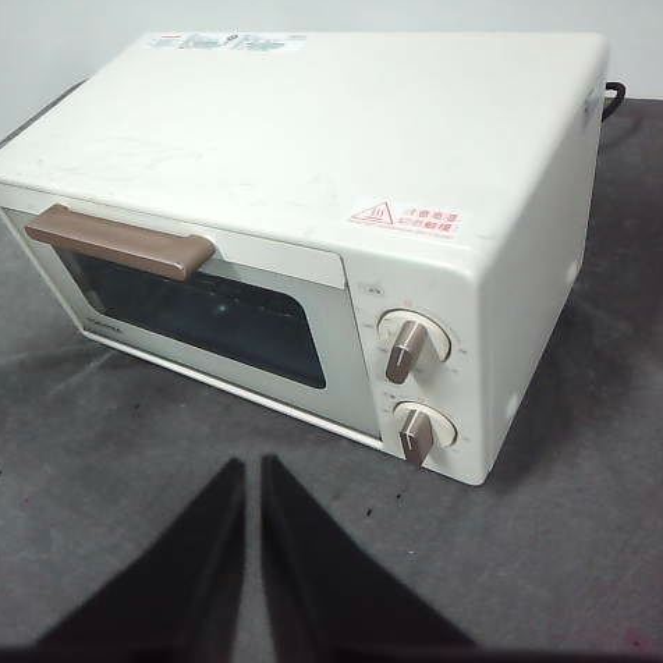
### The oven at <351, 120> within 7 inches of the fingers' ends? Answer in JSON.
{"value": false}

